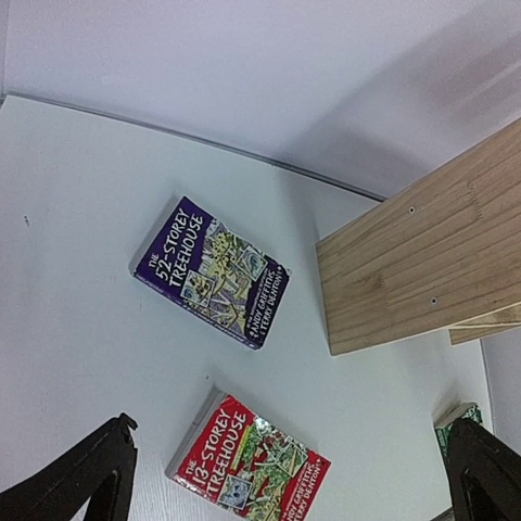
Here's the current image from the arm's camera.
With y measured upward from the image's bottom edge, which of the red book at pixel (248,461) or the purple book at pixel (212,271) comes first when sorting by y ascending?
1) the red book
2) the purple book
=> 1
Gripper yanks the purple book at pixel (212,271) sideways, camera view: which way does it go, right or left?
1) right
2) left
=> 1
Discarding the one that sits lower in the picture, which of the purple book at pixel (212,271) or the red book at pixel (248,461) is kept?
1) the red book
2) the purple book
=> 2
